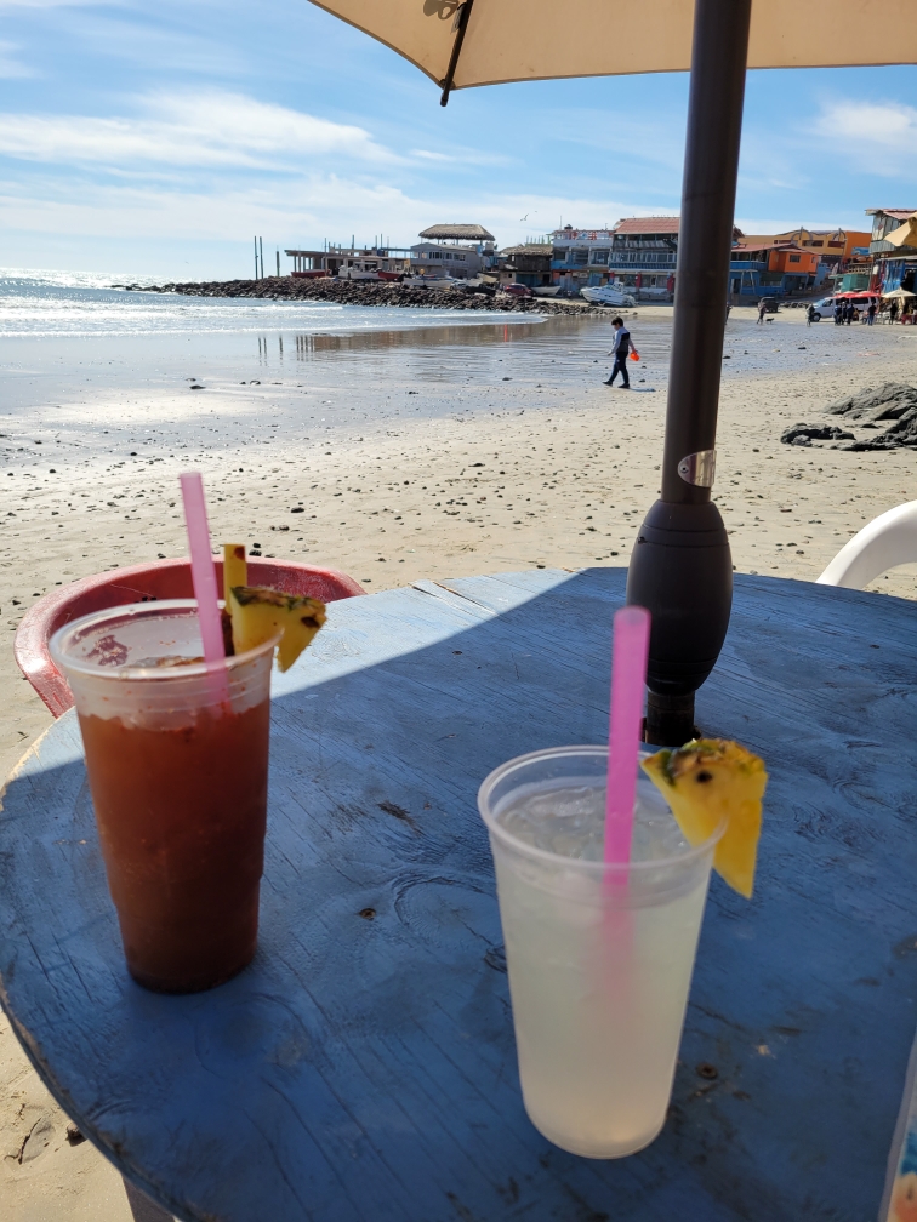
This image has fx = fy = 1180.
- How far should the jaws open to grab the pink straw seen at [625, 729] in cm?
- 1.0 centimetres
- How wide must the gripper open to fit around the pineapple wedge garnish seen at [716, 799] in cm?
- 3.8 centimetres
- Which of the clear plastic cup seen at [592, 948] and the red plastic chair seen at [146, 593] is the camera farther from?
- The red plastic chair
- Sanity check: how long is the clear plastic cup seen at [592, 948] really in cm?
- 15.7 centimetres
